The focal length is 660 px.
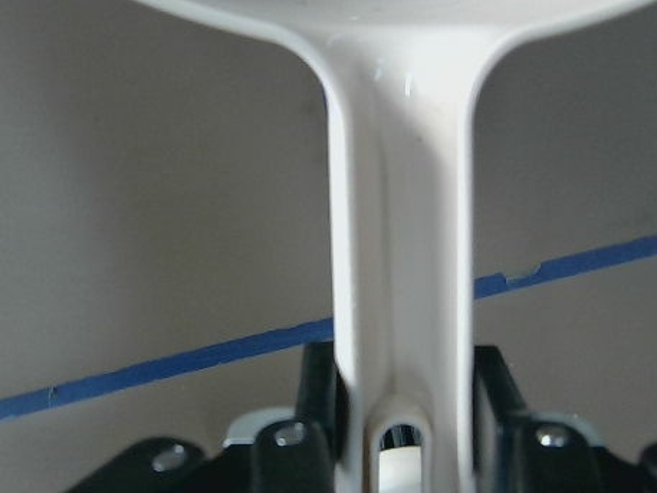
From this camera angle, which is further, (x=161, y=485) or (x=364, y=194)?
(x=364, y=194)

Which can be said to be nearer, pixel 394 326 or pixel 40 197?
pixel 394 326

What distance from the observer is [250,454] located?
0.359 feet

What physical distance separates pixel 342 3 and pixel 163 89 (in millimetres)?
93

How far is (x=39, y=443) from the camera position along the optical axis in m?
0.281

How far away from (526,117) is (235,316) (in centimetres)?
14.3

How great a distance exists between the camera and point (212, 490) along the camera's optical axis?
0.342 ft

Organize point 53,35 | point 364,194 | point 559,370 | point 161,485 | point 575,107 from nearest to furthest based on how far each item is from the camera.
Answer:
point 161,485 < point 364,194 < point 53,35 < point 575,107 < point 559,370

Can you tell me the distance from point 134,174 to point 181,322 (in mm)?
63

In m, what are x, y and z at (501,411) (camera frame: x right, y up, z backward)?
(0.032, -0.030, -0.122)

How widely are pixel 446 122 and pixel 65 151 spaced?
16.1 centimetres

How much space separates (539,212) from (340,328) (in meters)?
0.161

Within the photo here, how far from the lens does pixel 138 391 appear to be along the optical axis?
28.1cm

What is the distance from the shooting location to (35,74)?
0.777ft

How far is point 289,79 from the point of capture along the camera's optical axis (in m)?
0.246

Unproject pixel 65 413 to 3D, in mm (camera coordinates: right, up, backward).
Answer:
(-108, -69, -280)

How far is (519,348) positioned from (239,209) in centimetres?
13.8

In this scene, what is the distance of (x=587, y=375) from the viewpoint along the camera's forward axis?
30.1cm

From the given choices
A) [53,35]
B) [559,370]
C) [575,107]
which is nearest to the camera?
[53,35]

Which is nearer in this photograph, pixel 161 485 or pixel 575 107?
pixel 161 485

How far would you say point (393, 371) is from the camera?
15.0 centimetres

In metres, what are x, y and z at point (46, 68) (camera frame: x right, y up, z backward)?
(-0.099, 0.063, -0.236)

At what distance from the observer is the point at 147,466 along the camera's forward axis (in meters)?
0.102
